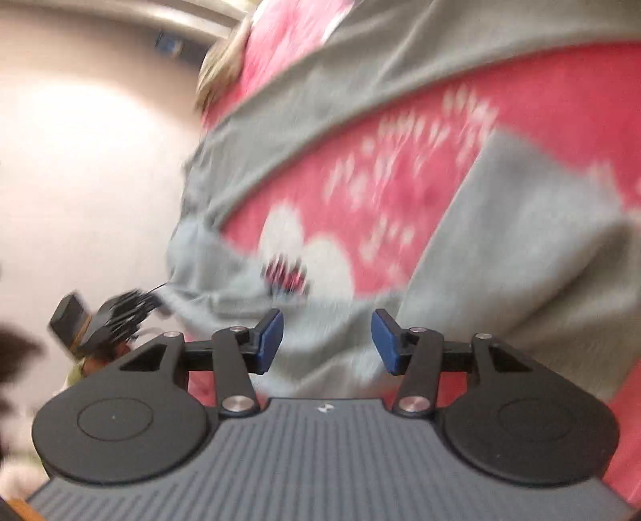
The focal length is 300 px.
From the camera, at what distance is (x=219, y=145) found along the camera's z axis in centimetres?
52.8

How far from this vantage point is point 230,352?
0.086 m

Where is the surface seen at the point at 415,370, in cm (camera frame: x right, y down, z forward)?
(2.4, 2.6, 7.6)

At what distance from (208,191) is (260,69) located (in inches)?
10.50

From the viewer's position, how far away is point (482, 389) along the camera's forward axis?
63 mm

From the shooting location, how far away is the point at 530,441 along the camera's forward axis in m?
0.044

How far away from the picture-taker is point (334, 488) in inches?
1.61

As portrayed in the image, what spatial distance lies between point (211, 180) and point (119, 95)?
1.184 metres

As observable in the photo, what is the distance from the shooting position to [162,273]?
124.8 cm

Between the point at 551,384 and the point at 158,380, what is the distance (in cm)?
10.3

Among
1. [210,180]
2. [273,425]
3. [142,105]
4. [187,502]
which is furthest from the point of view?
[142,105]

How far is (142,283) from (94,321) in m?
0.965

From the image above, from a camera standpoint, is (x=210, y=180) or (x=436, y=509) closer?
(x=436, y=509)

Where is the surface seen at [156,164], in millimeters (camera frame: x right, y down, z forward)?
(-833, -534, 1229)

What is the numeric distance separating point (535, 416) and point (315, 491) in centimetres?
5.1

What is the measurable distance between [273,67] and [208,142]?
0.741 ft

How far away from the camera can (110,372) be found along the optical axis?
0.064 meters

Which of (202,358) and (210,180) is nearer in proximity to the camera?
(202,358)

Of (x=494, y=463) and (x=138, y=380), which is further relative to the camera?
(x=138, y=380)

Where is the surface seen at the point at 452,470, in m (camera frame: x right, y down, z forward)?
(0.023, 0.036, 0.042)

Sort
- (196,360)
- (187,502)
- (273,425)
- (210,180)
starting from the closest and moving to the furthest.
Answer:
(187,502) → (273,425) → (196,360) → (210,180)

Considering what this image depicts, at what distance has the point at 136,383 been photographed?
0.203 ft

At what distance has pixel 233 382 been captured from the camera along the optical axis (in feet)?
0.229
